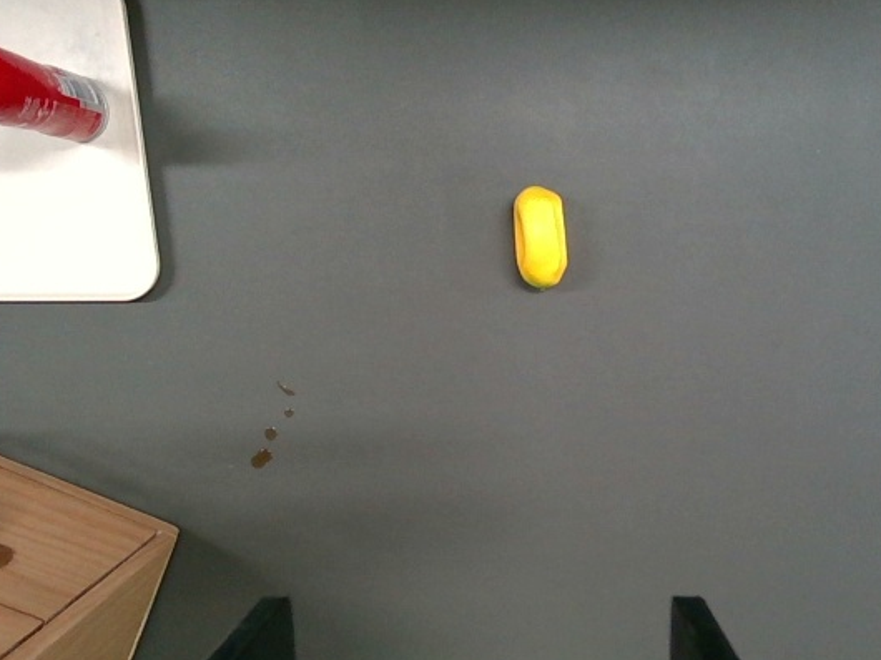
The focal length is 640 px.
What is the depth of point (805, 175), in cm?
56.0
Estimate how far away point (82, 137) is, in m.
0.524
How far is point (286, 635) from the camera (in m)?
0.145
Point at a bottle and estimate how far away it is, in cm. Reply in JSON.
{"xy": [35, 87], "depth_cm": 45.6}
